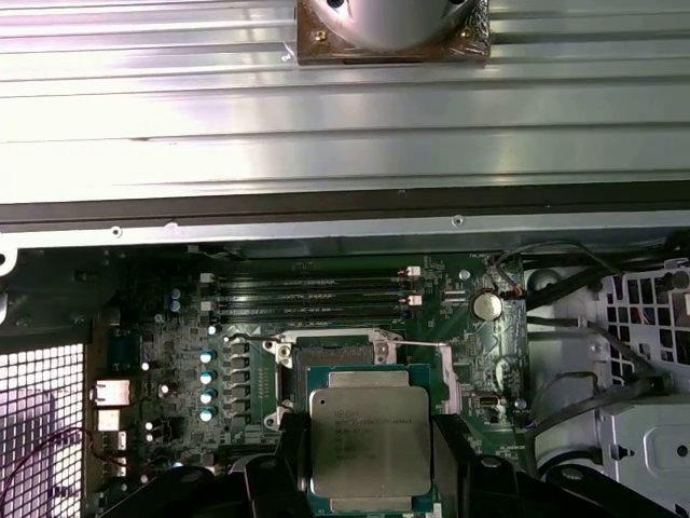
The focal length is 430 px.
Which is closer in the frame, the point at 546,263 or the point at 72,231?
the point at 72,231

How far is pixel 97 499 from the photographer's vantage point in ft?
0.925

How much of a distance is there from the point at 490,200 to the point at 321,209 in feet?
0.220

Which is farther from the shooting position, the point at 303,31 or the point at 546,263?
the point at 303,31

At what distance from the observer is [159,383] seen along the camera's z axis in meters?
0.313

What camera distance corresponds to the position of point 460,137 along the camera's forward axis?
1.141 feet

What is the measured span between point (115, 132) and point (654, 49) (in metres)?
0.455

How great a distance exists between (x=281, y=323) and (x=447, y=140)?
19.7cm

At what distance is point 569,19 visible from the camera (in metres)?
0.356

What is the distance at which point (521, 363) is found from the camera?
1.018 feet

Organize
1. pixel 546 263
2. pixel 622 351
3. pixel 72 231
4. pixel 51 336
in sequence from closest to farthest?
pixel 72 231 < pixel 51 336 < pixel 622 351 < pixel 546 263

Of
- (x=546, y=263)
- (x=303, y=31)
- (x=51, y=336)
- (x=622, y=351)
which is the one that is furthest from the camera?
(x=303, y=31)

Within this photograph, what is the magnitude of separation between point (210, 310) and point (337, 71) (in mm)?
221

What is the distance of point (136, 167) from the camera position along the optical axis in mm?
351

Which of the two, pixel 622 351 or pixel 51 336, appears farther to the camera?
pixel 622 351

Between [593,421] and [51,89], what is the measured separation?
514 millimetres

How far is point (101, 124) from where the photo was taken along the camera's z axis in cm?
35.5

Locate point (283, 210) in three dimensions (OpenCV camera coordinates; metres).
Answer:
(-0.025, -0.021, 0.170)

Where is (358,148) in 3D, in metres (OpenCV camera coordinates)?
(0.011, -0.095, 0.349)

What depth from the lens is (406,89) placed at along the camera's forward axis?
13.94 inches

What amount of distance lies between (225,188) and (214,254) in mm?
72

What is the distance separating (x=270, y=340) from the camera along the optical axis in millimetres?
311

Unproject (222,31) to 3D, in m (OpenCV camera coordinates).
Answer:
(-0.105, -0.200, 0.362)
